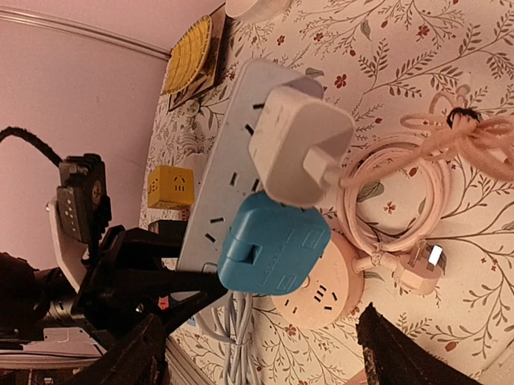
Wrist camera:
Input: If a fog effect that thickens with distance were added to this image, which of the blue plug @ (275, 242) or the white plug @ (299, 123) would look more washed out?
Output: the blue plug
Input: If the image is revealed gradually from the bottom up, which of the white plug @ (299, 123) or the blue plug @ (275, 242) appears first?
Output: the blue plug
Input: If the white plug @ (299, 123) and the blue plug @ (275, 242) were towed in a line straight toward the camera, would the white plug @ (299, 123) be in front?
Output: yes
